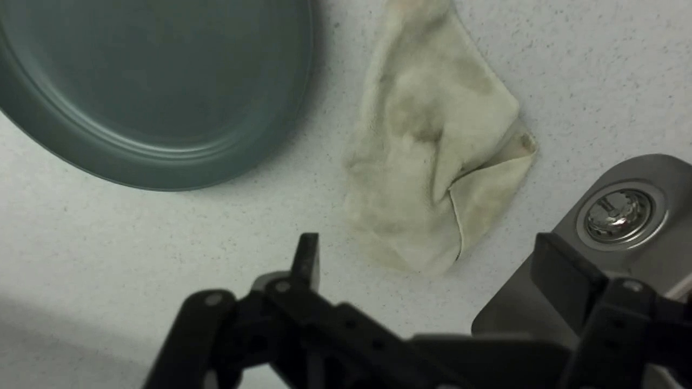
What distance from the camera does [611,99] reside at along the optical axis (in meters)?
0.303

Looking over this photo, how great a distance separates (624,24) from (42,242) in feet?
1.777

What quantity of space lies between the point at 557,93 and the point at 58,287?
0.522 meters

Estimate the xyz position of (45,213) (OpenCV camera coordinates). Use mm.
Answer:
(-291, 17, 383)

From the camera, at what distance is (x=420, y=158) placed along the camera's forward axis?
0.298 m

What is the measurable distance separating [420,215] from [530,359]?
0.228 meters

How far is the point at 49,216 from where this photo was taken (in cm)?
38.4

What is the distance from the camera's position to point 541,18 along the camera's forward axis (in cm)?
27.8

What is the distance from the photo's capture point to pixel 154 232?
38.7 centimetres

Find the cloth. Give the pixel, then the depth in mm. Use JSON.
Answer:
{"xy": [421, 146], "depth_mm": 297}

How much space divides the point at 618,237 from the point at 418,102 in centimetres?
43.6

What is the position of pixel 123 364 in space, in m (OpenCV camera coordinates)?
(-0.275, 0.207, 0.486)

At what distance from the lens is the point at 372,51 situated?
29.5cm

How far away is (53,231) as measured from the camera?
0.393 metres

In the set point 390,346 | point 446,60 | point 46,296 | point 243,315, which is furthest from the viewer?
point 46,296

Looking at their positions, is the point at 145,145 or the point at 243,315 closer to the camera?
the point at 243,315

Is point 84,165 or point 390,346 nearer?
point 390,346

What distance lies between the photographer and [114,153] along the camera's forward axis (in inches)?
13.21
